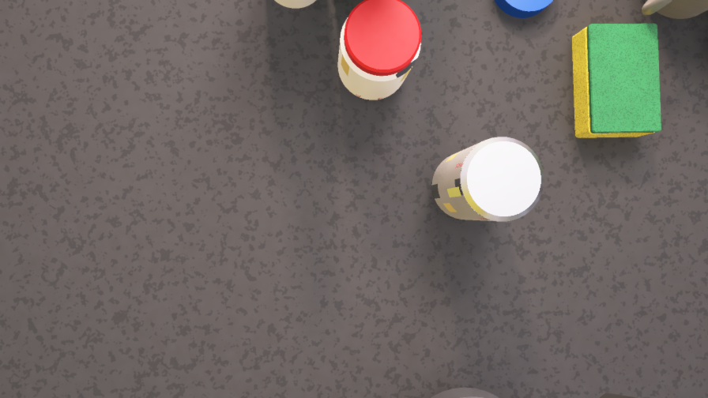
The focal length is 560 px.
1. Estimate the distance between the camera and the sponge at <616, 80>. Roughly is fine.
Roughly 52cm
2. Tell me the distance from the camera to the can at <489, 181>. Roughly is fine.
Roughly 43cm
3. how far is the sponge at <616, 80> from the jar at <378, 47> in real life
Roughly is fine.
Roughly 24cm
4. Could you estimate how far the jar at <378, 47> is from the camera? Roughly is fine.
Roughly 44cm
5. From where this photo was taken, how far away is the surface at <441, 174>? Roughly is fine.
Roughly 50cm
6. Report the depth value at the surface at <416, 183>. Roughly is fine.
Roughly 55cm
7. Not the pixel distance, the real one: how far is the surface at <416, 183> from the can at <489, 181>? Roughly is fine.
Roughly 13cm
